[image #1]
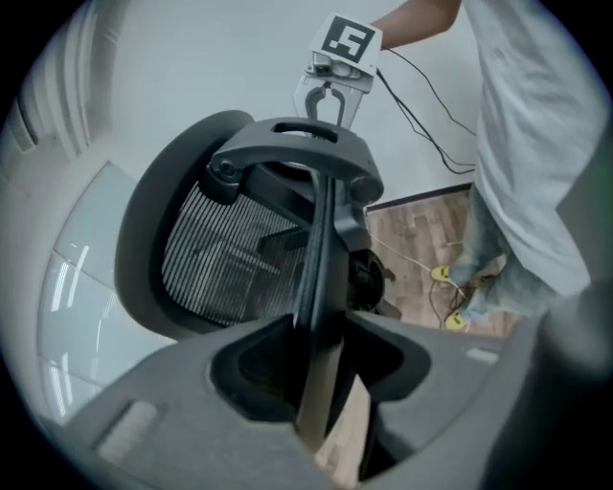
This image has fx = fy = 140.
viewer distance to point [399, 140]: 28.4 inches
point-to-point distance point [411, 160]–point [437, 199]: 15.3 inches
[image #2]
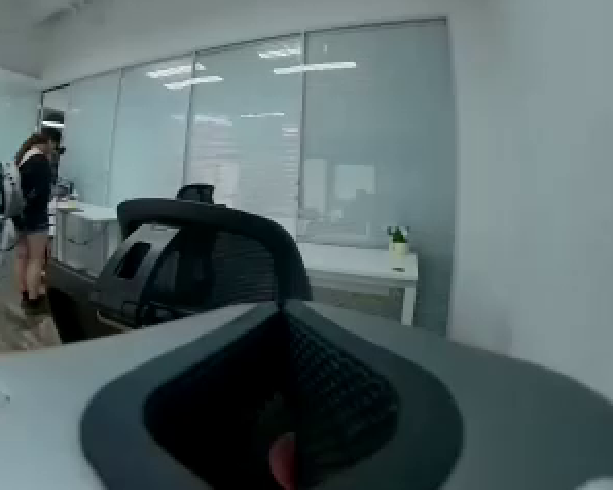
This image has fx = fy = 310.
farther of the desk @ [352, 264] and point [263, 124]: point [263, 124]
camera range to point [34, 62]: 119.6 inches
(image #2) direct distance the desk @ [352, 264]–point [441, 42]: 60.3 inches
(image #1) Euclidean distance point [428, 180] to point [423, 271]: 27.2 inches
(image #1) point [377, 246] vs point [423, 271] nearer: point [423, 271]
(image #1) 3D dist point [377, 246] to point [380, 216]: 10.9 inches
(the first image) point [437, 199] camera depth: 35.4 inches
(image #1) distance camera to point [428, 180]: 34.4 inches
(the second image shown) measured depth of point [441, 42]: 65.6 inches
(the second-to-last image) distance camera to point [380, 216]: 45.3 inches
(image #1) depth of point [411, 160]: 31.5 inches
